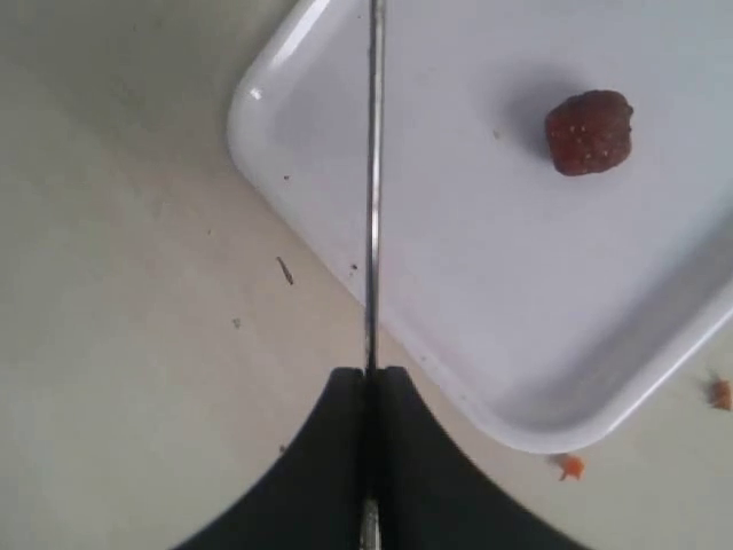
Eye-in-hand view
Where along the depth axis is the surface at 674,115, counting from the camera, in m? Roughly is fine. Around 0.18 m.
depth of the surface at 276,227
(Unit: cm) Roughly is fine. Looks like 24 cm.
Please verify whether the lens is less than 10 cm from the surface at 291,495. Yes.
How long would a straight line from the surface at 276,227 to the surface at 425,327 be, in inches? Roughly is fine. The distance is about 3 in.
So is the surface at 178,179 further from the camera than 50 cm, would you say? No.
